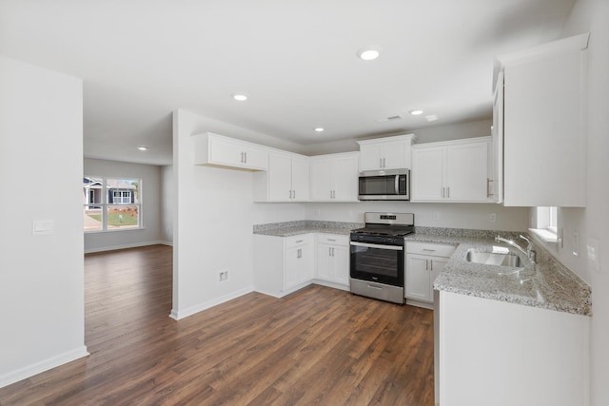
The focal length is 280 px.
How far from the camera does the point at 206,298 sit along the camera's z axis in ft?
11.8

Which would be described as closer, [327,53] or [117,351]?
[327,53]

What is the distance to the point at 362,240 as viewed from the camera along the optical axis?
157 inches

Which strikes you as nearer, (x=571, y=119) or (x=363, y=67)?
(x=571, y=119)

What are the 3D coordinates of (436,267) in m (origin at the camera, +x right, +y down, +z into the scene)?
(1.63, 0.80, 3.49)

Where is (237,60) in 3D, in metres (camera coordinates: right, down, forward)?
(-0.51, -1.09, 2.15)

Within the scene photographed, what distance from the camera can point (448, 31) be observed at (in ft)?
5.84

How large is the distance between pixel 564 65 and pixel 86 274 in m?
6.90

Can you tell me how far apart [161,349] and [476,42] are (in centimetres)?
358

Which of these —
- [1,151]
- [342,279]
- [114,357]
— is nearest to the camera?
[1,151]

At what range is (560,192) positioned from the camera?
1.41m

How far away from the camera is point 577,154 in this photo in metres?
1.36

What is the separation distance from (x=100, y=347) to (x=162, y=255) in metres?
4.67

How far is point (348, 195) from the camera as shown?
450cm

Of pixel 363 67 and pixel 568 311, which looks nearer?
pixel 568 311

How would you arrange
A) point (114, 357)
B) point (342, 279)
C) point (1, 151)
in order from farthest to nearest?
point (342, 279), point (114, 357), point (1, 151)

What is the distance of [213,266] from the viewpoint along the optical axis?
12.1 ft

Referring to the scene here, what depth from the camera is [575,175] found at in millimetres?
1373

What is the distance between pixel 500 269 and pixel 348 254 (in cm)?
236

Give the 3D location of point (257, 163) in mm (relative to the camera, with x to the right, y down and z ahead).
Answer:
(-647, -549, 3877)

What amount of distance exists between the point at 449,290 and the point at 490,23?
1604mm

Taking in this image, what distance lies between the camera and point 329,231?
14.7 feet

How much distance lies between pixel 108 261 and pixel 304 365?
19.6 feet
